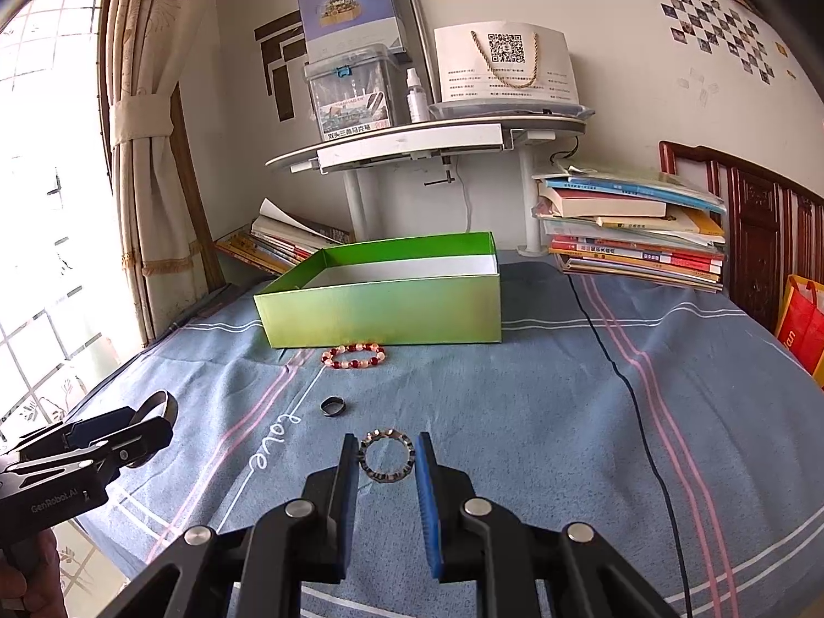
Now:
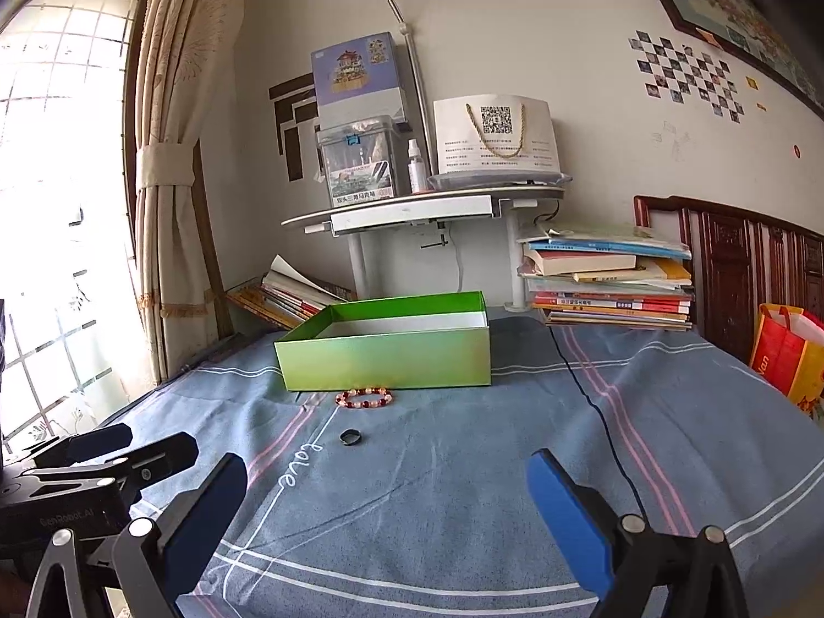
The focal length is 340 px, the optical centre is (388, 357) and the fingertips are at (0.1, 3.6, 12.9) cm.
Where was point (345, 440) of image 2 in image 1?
[327, 410]
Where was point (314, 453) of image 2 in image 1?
[291, 426]
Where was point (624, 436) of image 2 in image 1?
[656, 419]
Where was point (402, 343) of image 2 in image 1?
[399, 291]
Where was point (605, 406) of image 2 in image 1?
[635, 377]
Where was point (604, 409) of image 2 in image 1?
[633, 381]
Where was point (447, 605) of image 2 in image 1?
out of view
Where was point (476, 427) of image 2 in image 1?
[481, 397]
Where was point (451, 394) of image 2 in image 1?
[454, 352]
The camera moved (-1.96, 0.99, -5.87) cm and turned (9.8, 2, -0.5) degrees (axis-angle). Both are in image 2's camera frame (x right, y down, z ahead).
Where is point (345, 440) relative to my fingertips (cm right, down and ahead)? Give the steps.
Match in image 1: (327, 410)
Lens distortion: small
With the camera's turn undone = (327, 410) rotated by (-9.8, -2, 0.5) degrees = (311, 472)
Shift in x = 311 - 345 = -34 px
Pixels from centre = 311 - 388 = -77 px
Depth = (focal length * move right - pixels from centre * move ahead) / shift = (340 * (-1.96) - (-77) * (-5.87)) / (-34) = (-666.4 - 451.99) / (-34) = -1118.39 / (-34) = 32.9 cm
Right of the camera: about -4.3 cm
Down from the camera: about 8.2 cm
From the fingertips = (right, down, depth) - fingertips = (-4.3, 8.2, 32.9) - (0.1, 3.6, 12.9) = (-4.4, 4.6, 20.0) cm
Would closing now pinch that exact spot? no
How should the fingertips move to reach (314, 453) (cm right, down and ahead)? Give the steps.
Match in image 1: (291, 426)
Lens distortion: small
With the camera's turn undone = (291, 426) rotated by (-9.8, -2, 0.5) degrees = (272, 490)
Shift in x = 272 - 314 = -42 px
Pixels from centre = 272 - 388 = -116 px
Depth = (focal length * move right - pixels from centre * move ahead) / shift = (340 * (-1.96) - (-116) * (-5.87)) / (-42) = (-666.4 - 680.92) / (-42) = -1347.32 / (-42) = 32.1 cm
Right of the camera: about -7.4 cm
Down from the camera: about 9.4 cm
From the fingertips = (right, down, depth) - fingertips = (-7.4, 9.4, 32.1) - (0.1, 3.6, 12.9) = (-7.5, 5.8, 19.2) cm
Would closing now pinch that exact spot? no
